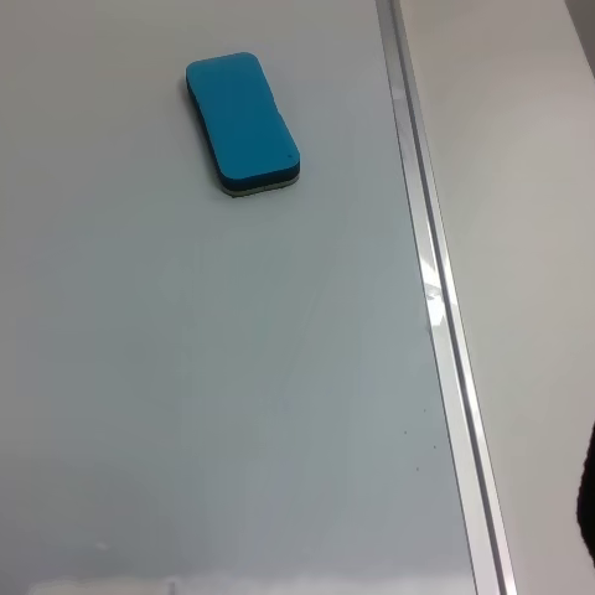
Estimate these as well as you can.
depth of the eraser: 49 centimeters
width of the eraser: 5 centimeters
